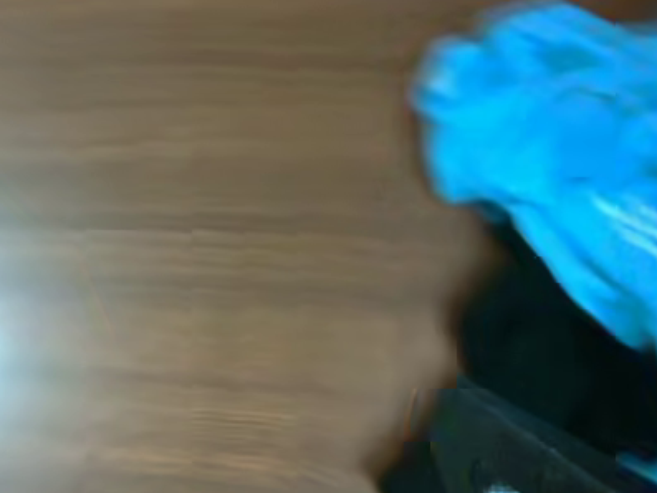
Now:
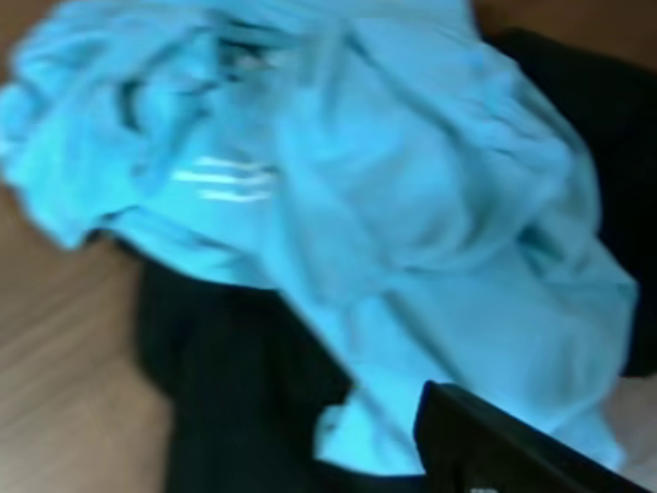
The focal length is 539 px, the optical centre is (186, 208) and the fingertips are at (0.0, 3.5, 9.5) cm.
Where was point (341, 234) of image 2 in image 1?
out of view
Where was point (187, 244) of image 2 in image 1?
[575, 261]
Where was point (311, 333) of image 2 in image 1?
out of view
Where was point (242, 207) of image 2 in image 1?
out of view
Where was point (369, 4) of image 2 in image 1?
out of view
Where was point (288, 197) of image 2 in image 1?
out of view
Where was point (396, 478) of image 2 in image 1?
out of view
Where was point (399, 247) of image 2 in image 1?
out of view
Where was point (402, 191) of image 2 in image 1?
out of view
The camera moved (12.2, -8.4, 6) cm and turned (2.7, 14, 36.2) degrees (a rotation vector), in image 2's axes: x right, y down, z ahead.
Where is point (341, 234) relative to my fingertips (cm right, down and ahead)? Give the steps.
In image 1: out of view, so can't triangulate
Depth: about 22.0 cm
Right of the camera = (x - centre x) * depth / focal length = (341 - 186) * 22.0 / 539 = 6.3 cm
Down from the camera = (y - centre y) * depth / focal length = (234 - 208) * 22.0 / 539 = 1.1 cm
From the fingertips = (right, down, depth) - fingertips = (6.3, 1.1, 22.0) - (0.0, 3.5, 9.5) = (6.3, -2.4, 12.5) cm
Is that point where the fingertips would close? no
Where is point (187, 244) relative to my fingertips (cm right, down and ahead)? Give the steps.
In image 1: (575, 261)
Lens distortion: small
Corrected for the turn = (575, 261) rotated by (-2.7, -14, -36.2) degrees = (378, 104)
Shift in x = 378 - 187 = 191 px
Pixels from centre = 378 - 186 = 192 px
Depth = (focal length * move right - pixels from centre * move ahead) / shift = (539 * 12.2 - 192 * 6) / 191 = (6575.8 - 1152) / 191 = 5423.8 / 191 = 28.4 cm
Right of the camera = (x - centre x) * depth / focal length = (187 - 186) * 28.4 / 539 = 0.1 cm
Down from the camera = (y - centre y) * depth / focal length = (244 - 208) * 28.4 / 539 = 1.9 cm
From the fingertips = (right, down, depth) - fingertips = (0.1, 1.9, 28.4) - (0.0, 3.5, 9.5) = (0.1, -1.6, 18.9) cm
Is that point where the fingertips would close? no
